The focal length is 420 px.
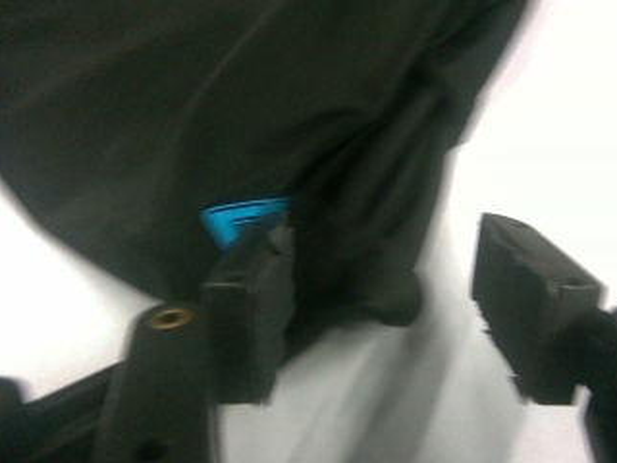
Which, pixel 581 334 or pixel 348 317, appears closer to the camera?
pixel 581 334

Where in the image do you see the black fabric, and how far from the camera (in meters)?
[361,240], 0.117 meters

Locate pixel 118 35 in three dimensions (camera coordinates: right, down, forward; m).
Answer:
(-0.074, -0.077, 0.170)

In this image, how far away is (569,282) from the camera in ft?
0.217

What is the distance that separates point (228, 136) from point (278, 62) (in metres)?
0.033

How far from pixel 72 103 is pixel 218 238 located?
8.6 cm

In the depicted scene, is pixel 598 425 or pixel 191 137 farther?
pixel 191 137

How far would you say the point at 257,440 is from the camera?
11.6 cm

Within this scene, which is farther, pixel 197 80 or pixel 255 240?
pixel 197 80

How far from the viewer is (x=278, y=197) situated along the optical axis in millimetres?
125

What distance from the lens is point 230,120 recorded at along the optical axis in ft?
0.454

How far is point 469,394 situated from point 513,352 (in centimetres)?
4.8

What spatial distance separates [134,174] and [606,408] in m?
0.138

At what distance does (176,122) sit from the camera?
0.485ft

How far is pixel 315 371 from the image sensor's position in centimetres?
12.1

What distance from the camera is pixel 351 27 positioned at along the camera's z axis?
0.153m

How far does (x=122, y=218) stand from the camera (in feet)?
0.424

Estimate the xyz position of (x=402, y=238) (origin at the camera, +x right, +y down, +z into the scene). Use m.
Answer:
(0.028, 0.002, 0.122)
